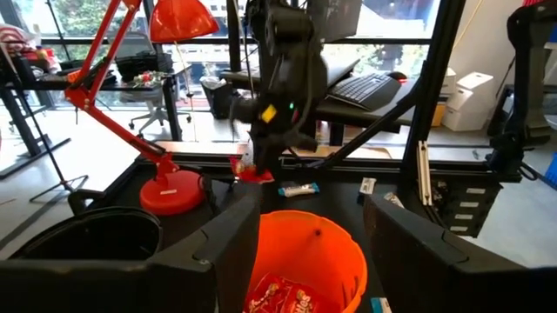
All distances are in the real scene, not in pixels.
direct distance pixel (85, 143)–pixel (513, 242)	3.54 meters
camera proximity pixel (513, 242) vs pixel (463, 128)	pixel (513, 242)
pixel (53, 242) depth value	0.38 meters
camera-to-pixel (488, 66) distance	2.92 meters
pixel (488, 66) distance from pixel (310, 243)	3.47 meters
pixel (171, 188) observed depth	0.64 meters
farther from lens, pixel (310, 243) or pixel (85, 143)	pixel (85, 143)
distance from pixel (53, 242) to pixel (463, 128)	3.51 meters
